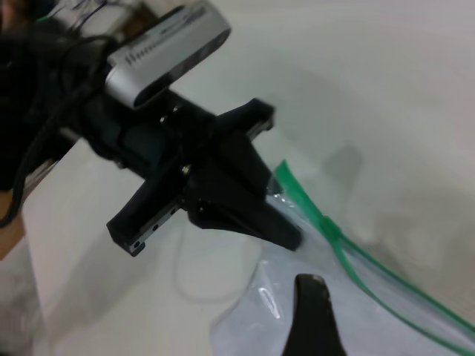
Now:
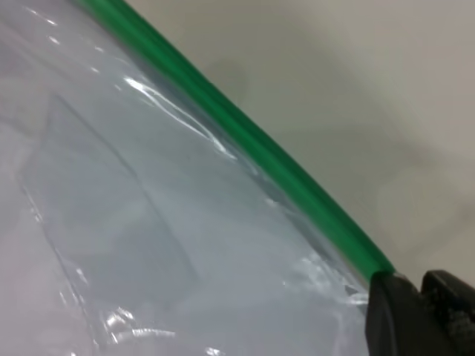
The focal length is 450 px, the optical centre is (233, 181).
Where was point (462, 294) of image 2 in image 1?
on the gripper
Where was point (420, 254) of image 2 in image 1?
out of view
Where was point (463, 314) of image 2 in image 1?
on the gripper
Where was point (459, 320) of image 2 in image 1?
on the gripper
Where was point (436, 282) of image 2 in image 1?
on the gripper
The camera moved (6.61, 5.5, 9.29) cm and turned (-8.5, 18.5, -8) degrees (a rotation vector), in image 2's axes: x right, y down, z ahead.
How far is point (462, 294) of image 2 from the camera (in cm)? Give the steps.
Match in image 1: it moves with the camera, so can't triangulate
Depth by eye ≈ 10.9 cm
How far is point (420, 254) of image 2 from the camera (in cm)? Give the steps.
Match in image 1: out of view, so can't triangulate
Depth by eye ≈ 17.4 cm
